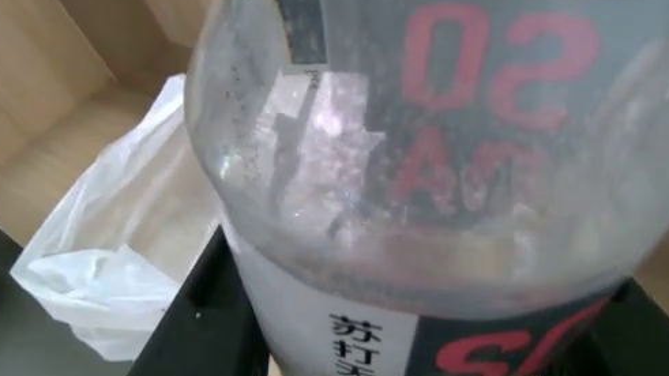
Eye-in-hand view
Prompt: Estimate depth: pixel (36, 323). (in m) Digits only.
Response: 1.352

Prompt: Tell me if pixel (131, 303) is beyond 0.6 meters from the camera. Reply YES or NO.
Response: NO

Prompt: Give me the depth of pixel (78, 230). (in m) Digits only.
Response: 0.543

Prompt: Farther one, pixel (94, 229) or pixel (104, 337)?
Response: pixel (94, 229)

